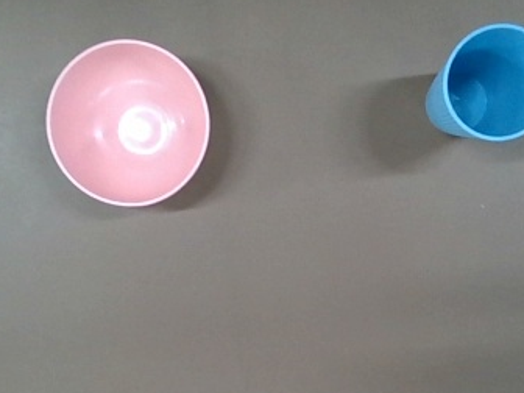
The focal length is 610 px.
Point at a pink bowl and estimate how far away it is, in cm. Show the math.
Position in the image: (128, 117)
Endpoints: (128, 39), (128, 205)
Apparent span = 205 - 39 = 166 px
True span ≈ 13.7 cm
Distance from the camera = focal length * true span / apparent span = 610 * 13.7 / 166 = 50.3 cm
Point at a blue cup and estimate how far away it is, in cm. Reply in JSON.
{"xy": [493, 91], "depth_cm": 52.4}
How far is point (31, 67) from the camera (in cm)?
54.9
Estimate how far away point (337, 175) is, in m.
0.553
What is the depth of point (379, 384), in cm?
57.6
